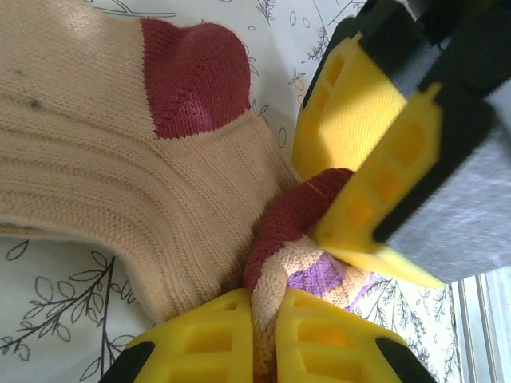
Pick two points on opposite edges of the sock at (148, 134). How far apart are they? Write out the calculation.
True size ≈ 9.2 cm
Endpoints: (148, 20), (148, 313)
Size in pixels = 313 - 20 = 293 px
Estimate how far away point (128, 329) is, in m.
0.09
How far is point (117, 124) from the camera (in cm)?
8.5
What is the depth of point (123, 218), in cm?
7.8
